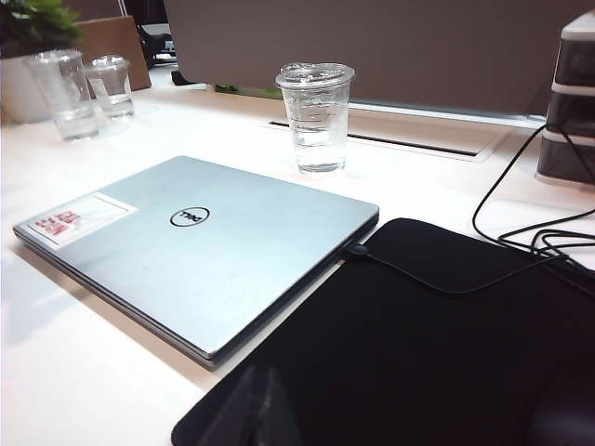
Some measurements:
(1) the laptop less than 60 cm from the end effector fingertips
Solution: yes
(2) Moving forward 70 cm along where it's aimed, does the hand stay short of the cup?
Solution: no
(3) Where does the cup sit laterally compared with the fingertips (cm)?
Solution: right: 1.6
